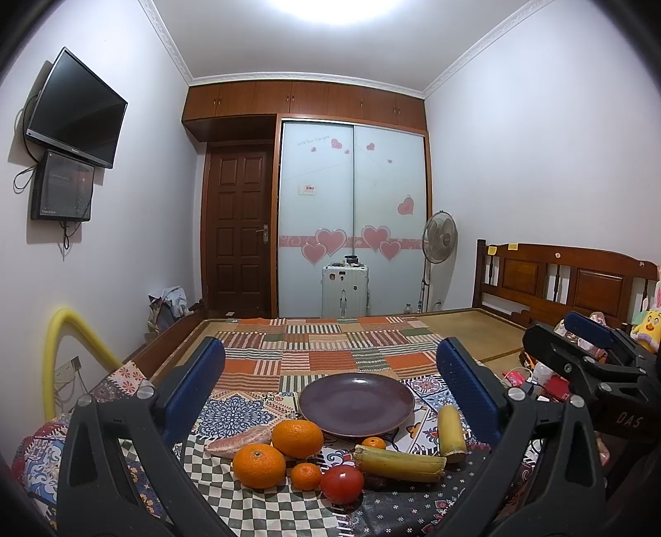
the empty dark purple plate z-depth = 39 cm
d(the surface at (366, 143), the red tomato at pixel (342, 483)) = 254 cm
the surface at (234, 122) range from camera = 215 cm
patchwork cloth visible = 1
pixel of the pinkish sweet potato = (238, 441)
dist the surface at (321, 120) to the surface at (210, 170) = 145 cm
